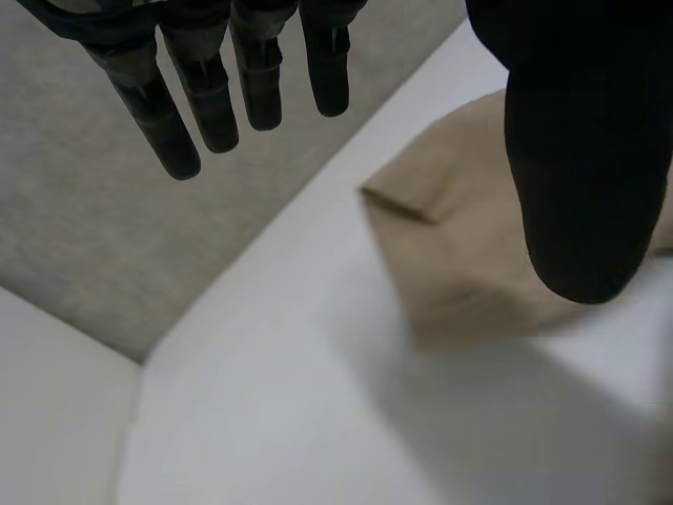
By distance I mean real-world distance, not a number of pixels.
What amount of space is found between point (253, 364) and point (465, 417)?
24.6cm

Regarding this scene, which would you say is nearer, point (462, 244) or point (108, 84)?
point (462, 244)

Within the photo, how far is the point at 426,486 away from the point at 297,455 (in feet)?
0.358

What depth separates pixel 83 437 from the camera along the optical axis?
1.581 ft

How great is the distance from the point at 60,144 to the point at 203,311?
303mm

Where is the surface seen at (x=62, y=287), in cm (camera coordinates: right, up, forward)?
(-41.5, -4.8, 61.7)

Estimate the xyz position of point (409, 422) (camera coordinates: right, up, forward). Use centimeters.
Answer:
(4.3, -10.0, 24.8)

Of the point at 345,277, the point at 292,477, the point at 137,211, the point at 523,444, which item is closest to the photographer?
the point at 523,444

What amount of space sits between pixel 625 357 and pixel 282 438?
23.4cm

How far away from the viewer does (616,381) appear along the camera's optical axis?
0.620 feet

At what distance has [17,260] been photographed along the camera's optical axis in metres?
0.586

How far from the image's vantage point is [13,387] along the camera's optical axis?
475 millimetres

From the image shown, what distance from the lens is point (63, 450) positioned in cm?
45.2

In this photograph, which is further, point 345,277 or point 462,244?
point 345,277

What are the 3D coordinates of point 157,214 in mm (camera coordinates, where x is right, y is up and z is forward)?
(-275, 64, 628)

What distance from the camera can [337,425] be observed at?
0.933 feet

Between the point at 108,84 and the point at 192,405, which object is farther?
the point at 108,84

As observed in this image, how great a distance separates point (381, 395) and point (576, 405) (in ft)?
0.392

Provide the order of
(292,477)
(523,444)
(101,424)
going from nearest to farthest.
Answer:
(523,444) → (292,477) → (101,424)

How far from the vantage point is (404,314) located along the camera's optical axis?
31.1 cm

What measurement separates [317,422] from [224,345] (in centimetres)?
23.4

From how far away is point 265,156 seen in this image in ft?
2.139

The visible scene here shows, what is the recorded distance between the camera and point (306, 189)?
0.671 m
